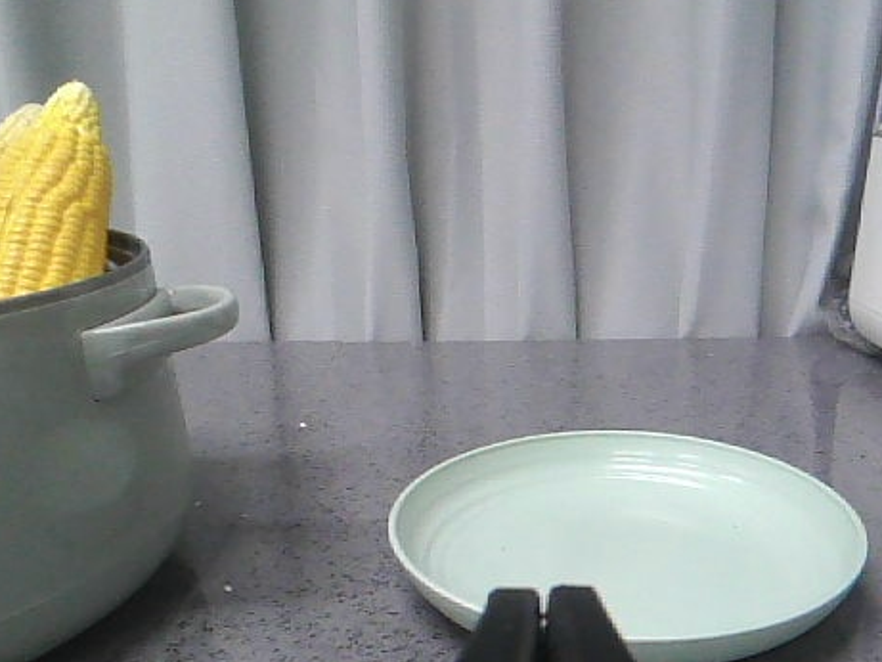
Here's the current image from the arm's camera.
finger-to-corn at column 20, row 203 gap: 0.35 metres
